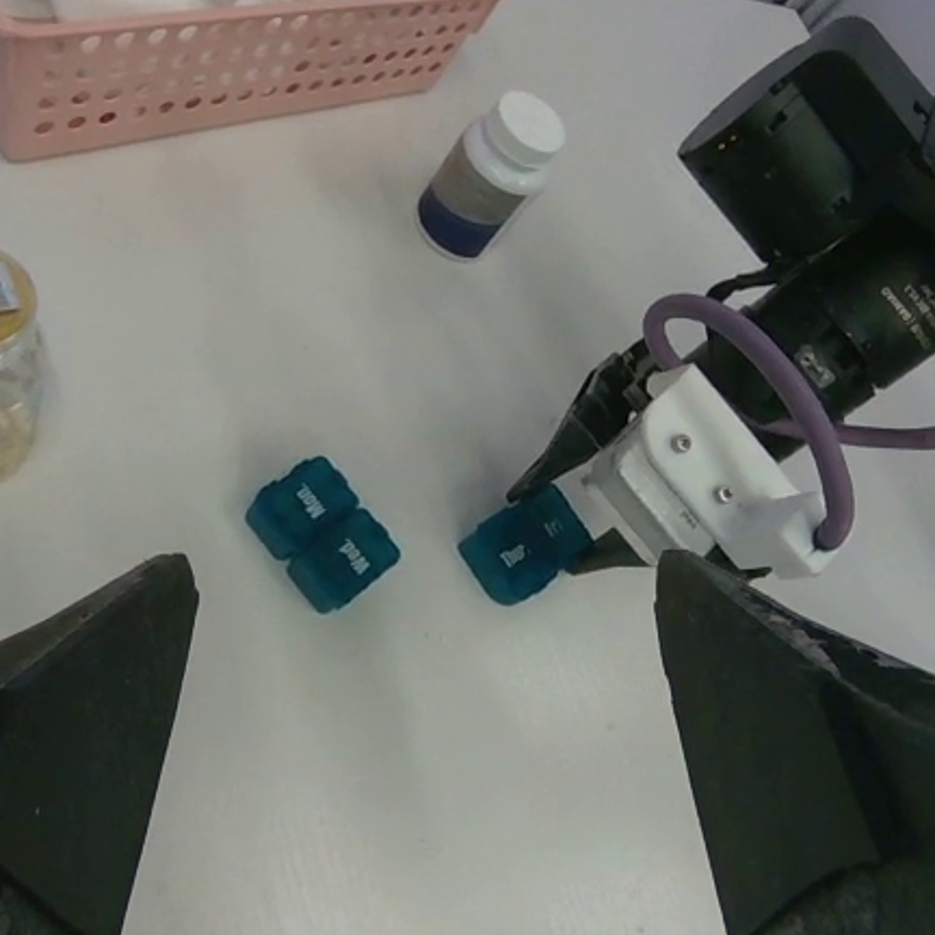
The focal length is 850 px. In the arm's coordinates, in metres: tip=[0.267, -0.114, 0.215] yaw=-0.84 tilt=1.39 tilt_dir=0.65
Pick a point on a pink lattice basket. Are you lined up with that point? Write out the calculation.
Pink lattice basket: pixel (204, 68)
Going straight down, the gripper lands at: (193, 747)
Gap right in the image ≈ -0.043 m
Gap up in the image ≈ 0.291 m
Image right, in the arm's axes = (cos(yaw), sin(yaw)) = (cos(-0.84), sin(-0.84)) = (0.667, -0.745)
Image up, in the arm's axes = (-sin(yaw), cos(yaw)) = (0.745, 0.667)
Move = gap right · image right + gap up · image up = -0.043 · (0.667, -0.745) + 0.291 · (0.745, 0.667) = (0.188, 0.226) m
Goal = tip + move = (0.267, -0.114) + (0.188, 0.226) = (0.455, 0.112) m
Length of the move = √(0.188² + 0.226²) = 0.294 m
Lined up (within 0.02 m)? 0.294 ≥ 0.02, so no
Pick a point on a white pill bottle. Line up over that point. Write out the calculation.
White pill bottle: pixel (490, 176)
Going straight down, the gripper lands at: (193, 747)
Gap right in the image ≈ 0.099 m
Gap up in the image ≈ 0.271 m
Image right, in the arm's axes = (cos(yaw), sin(yaw)) = (cos(-0.84), sin(-0.84)) = (0.667, -0.745)
Image up, in the arm's axes = (-sin(yaw), cos(yaw)) = (0.745, 0.667)
Move = gap right · image right + gap up · image up = 0.099 · (0.667, -0.745) + 0.271 · (0.745, 0.667) = (0.268, 0.107) m
Goal = tip + move = (0.267, -0.114) + (0.268, 0.107) = (0.535, -0.007) m
Length of the move = √(0.268² + 0.107²) = 0.289 m
Already lined up (within 0.02 m)? 0.289 ≥ 0.02, so no
